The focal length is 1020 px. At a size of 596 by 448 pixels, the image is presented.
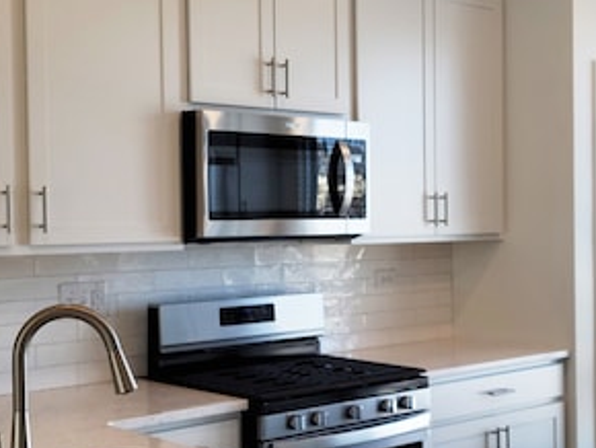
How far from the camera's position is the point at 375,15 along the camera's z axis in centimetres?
369

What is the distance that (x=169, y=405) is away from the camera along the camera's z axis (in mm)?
2859

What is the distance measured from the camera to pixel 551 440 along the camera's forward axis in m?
3.89

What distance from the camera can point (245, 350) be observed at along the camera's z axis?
3576 millimetres

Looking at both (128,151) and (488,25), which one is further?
(488,25)

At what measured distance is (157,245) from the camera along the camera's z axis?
3.10 metres

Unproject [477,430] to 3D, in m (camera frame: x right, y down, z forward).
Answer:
(0.64, 0.74, 3.59)

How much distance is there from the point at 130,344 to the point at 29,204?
762mm

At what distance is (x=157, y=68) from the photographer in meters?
3.08

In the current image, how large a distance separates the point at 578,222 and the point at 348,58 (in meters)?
1.15

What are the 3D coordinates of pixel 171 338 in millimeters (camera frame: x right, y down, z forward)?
(-419, 379, 3377)

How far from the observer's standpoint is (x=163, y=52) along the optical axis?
309cm

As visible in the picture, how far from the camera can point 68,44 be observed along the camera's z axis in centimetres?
289

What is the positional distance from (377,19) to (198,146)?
98cm

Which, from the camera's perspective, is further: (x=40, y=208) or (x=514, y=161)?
(x=514, y=161)

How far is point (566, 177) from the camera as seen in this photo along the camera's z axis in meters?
3.99

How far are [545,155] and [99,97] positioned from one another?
193cm

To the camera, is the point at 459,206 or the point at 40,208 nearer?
the point at 40,208

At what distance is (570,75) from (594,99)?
16cm

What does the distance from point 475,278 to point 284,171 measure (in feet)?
4.47

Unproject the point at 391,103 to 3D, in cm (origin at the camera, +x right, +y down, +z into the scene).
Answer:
(35, -44, 377)

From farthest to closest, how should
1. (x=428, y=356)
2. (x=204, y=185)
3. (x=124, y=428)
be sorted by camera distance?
(x=428, y=356), (x=204, y=185), (x=124, y=428)

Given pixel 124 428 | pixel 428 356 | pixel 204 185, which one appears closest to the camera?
pixel 124 428
